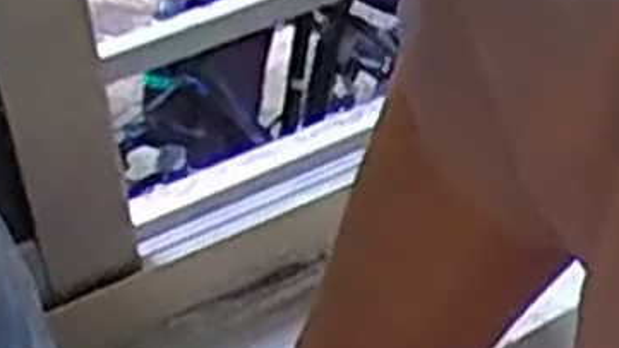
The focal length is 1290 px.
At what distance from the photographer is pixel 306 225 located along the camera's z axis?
0.705 m

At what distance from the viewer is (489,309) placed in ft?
1.305

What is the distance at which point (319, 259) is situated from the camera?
716mm

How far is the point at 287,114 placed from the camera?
2082 mm

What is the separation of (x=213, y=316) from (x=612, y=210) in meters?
0.436

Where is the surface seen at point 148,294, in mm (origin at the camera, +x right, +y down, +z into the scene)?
(-83, 62, 662)

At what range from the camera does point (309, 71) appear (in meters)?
2.098

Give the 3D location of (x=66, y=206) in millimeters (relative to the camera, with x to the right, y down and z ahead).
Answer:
(-117, 16, 618)

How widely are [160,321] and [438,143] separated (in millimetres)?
341

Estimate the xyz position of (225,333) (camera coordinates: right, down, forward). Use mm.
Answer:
(-45, 86, 689)

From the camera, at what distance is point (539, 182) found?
0.296m

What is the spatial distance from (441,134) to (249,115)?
1.639 metres

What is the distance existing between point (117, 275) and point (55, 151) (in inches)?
3.22

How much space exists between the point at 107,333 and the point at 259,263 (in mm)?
94

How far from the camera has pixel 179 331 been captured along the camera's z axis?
2.217 feet

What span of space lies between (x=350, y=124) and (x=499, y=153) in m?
0.515

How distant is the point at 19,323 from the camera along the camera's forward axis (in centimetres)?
54.3

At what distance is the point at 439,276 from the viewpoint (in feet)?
1.257
